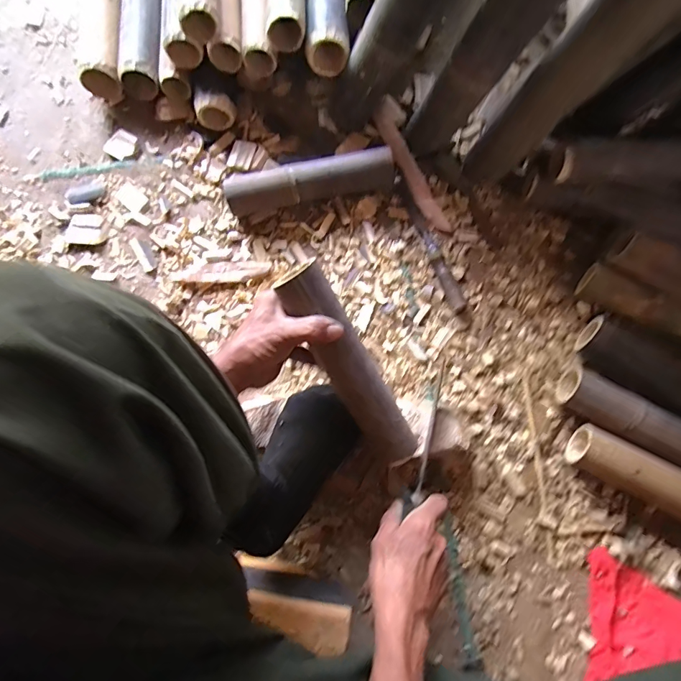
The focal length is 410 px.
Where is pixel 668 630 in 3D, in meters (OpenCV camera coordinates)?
(0.409, 0.361, 0.506)

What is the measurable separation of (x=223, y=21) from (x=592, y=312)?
27.82 inches

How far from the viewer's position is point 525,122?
544 millimetres

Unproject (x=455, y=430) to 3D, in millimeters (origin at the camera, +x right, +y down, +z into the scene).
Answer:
(152, 119, 538)

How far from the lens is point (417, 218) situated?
0.66 meters

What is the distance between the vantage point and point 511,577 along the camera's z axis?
0.55m

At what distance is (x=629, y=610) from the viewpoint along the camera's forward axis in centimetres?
52.4

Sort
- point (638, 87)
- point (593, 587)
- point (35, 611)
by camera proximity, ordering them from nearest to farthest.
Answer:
point (35, 611), point (593, 587), point (638, 87)

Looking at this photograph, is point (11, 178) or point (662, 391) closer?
point (662, 391)

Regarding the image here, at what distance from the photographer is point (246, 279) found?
0.64 metres

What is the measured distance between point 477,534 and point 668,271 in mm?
441

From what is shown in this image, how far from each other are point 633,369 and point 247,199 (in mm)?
617

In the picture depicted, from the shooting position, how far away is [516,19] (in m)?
0.44

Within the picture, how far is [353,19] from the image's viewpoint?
0.61 meters

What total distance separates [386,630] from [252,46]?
759 mm

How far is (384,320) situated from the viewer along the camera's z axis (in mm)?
627

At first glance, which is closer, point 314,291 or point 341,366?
point 314,291

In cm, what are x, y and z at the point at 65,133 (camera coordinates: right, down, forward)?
(-48.0, -36.1, 70.8)

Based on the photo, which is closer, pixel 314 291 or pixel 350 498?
pixel 314 291

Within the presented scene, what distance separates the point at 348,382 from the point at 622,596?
0.46m

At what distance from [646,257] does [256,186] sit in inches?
21.85

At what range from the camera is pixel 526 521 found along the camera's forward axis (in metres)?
0.56

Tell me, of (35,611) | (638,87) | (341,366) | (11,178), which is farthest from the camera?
(11,178)
